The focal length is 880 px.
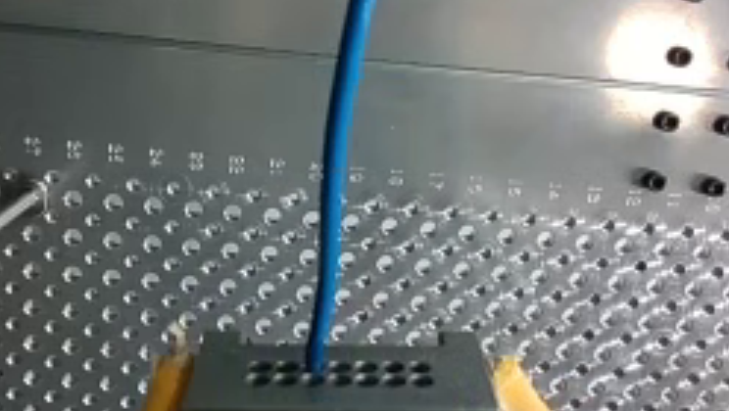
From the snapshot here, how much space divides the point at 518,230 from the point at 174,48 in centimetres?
19.2

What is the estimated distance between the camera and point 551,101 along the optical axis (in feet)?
1.436

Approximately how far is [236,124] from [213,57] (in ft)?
0.111

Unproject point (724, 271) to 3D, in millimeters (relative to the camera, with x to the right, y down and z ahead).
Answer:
(185, 34, 464)

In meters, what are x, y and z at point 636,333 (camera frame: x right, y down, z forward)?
(0.143, 0.068, 0.470)

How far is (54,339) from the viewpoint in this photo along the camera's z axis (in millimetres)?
455

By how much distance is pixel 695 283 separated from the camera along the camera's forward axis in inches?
18.34

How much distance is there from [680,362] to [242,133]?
26.2 centimetres

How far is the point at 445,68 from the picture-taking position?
43.2 centimetres

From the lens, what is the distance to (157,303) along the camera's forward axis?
1.487 feet

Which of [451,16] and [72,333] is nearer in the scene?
[451,16]

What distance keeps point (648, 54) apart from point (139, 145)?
0.249 meters

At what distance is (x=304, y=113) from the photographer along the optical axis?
433mm

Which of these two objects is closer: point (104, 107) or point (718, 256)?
point (104, 107)

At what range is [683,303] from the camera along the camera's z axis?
46.7 centimetres

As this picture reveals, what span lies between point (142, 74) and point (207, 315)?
4.97 inches

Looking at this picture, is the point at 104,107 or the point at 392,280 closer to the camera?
the point at 104,107

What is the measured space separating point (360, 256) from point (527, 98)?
114 millimetres

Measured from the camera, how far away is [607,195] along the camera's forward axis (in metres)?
0.451

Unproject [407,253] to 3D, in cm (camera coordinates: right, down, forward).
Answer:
(2.2, 2.5, 45.4)

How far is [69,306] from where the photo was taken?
452mm
